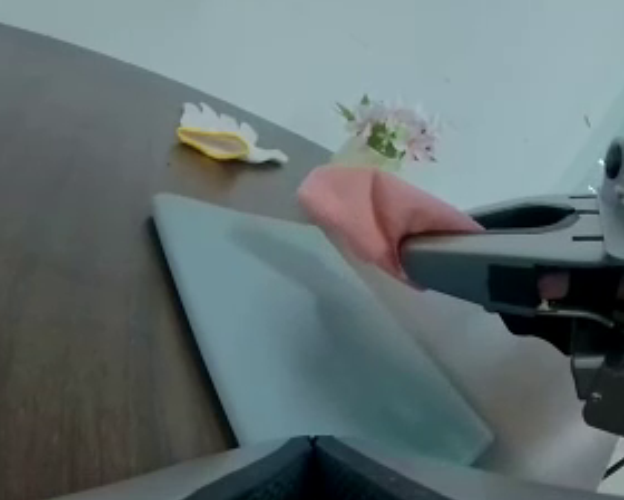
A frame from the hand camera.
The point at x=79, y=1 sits 0.453 metres from the camera.
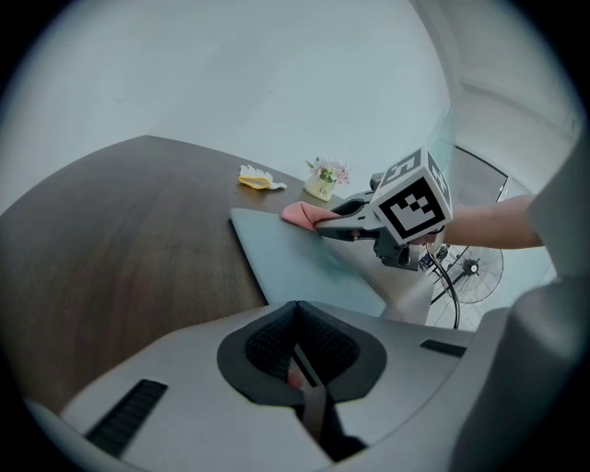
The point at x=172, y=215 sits 0.144 metres from the camera.
